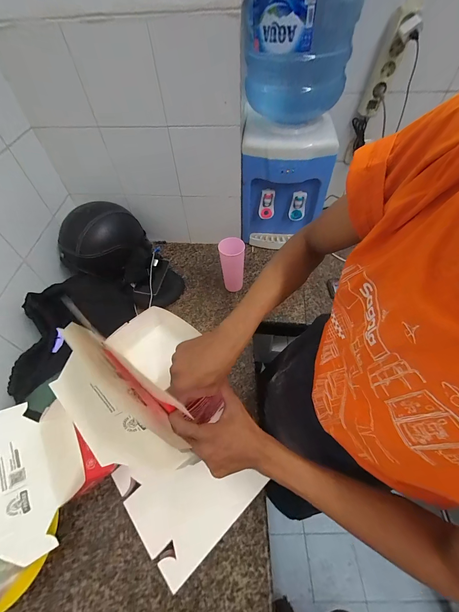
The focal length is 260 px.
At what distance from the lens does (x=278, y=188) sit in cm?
81.4

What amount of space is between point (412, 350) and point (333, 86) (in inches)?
28.92

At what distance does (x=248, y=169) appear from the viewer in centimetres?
76.8

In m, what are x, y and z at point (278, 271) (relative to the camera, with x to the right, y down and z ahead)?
(0.081, -0.057, 0.422)

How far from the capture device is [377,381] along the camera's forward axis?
279mm

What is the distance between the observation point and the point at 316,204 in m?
0.843

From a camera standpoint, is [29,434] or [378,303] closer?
[378,303]

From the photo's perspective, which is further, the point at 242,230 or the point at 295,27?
the point at 242,230

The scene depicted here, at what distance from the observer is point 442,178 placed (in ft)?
0.712

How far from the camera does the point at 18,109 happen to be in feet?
2.230

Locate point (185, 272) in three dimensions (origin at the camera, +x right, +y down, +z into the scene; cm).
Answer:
(-15.6, -12.1, 91.6)

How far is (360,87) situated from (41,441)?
49.53 inches

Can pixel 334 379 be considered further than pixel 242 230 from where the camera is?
No

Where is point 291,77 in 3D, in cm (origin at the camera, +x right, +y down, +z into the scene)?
(14.8, -54.7, 61.3)

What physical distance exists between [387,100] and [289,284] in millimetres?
766

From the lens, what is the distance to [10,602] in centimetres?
42.6

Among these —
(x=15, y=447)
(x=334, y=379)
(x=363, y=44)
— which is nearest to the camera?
(x=334, y=379)

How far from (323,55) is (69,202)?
81.2 centimetres

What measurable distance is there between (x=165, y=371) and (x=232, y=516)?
298 mm

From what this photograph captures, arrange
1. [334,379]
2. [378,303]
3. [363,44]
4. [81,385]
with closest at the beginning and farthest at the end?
[378,303], [334,379], [81,385], [363,44]

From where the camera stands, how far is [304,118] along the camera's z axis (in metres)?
0.691

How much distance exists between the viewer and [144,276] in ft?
2.858

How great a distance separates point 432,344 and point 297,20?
68.3cm
